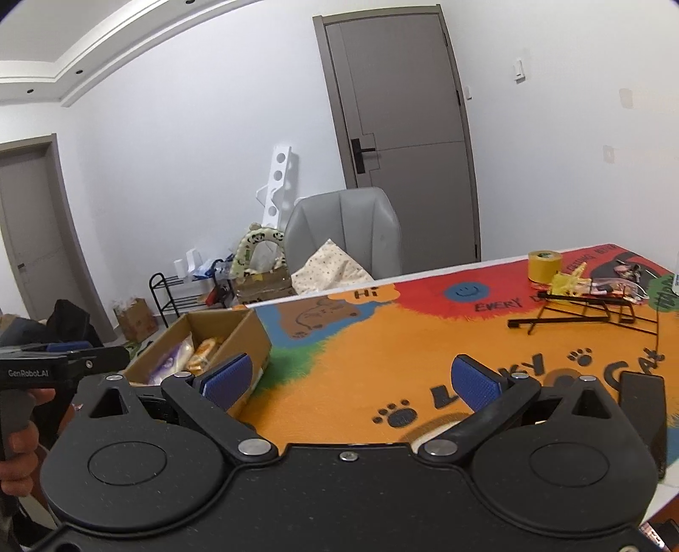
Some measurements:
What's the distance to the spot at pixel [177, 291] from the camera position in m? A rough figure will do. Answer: In camera coordinates, the spot at pixel [177, 291] has a depth of 2.4 metres.
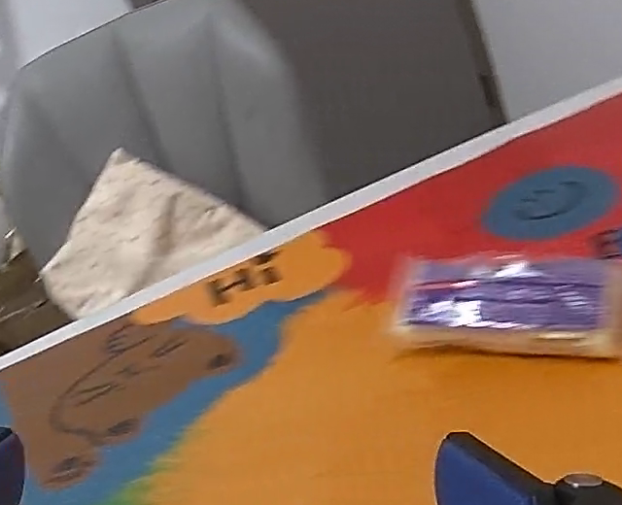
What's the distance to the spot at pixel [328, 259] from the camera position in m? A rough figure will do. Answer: In camera coordinates, the spot at pixel [328, 259] has a depth of 0.5 metres.
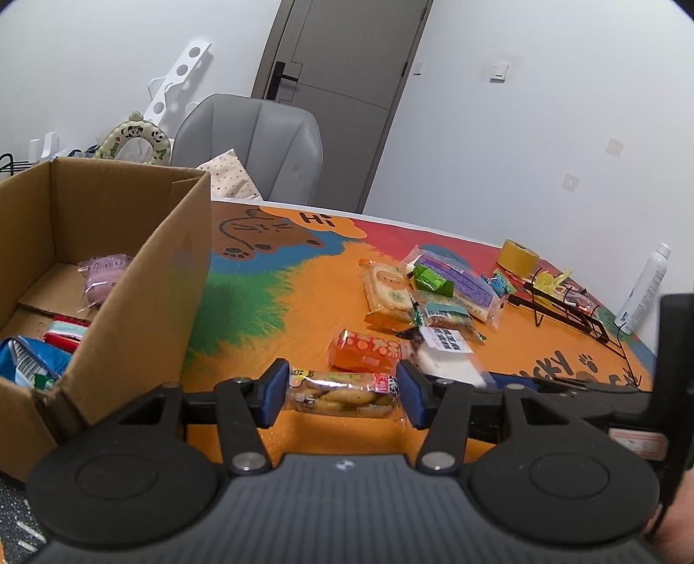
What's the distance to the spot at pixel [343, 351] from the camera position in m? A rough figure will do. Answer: In camera coordinates, the spot at pixel [343, 351] has a depth of 0.2 metres.
